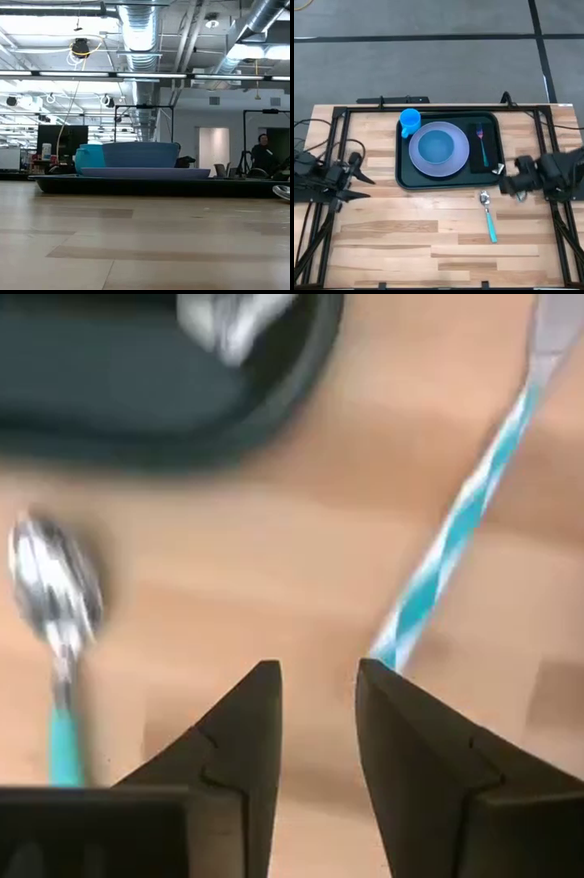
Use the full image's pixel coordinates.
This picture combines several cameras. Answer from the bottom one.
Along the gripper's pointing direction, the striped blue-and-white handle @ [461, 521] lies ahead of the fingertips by 10.6 cm.
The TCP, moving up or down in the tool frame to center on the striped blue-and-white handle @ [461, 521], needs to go 0.8 cm up.
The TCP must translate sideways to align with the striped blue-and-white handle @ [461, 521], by 6.5 cm right.
